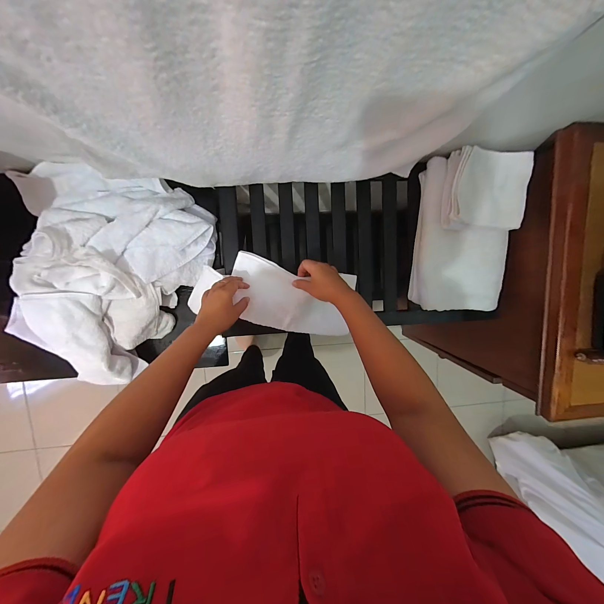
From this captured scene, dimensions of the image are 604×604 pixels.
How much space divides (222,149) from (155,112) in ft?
0.38

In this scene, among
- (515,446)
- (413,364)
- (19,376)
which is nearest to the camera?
(413,364)

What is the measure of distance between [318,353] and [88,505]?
822mm

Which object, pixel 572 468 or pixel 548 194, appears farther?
pixel 572 468

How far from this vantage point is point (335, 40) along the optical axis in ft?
0.76

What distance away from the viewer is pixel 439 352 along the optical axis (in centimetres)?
96.1

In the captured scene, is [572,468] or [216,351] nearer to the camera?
[216,351]

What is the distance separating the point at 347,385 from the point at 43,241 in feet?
2.36

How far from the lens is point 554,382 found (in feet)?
1.78

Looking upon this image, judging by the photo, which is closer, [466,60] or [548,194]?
[466,60]

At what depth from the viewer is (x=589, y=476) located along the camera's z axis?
3.756 feet

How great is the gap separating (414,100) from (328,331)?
0.43 m

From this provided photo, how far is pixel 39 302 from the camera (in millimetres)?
499

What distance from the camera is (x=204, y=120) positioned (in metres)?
0.34

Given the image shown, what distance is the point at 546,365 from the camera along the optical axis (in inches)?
22.04

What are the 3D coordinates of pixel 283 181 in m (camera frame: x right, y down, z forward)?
(-0.039, -0.257, 0.547)

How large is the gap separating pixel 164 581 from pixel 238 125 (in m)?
0.43

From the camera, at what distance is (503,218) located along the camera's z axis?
0.55 metres

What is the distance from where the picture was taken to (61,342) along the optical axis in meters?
0.54

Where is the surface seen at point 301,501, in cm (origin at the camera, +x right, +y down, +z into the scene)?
(0.0, 13.6, 17.5)

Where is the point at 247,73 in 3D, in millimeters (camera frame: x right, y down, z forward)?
(-53, -221, 250)

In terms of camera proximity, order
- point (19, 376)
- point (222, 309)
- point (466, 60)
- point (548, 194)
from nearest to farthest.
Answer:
point (466, 60)
point (222, 309)
point (548, 194)
point (19, 376)

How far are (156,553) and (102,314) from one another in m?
0.55
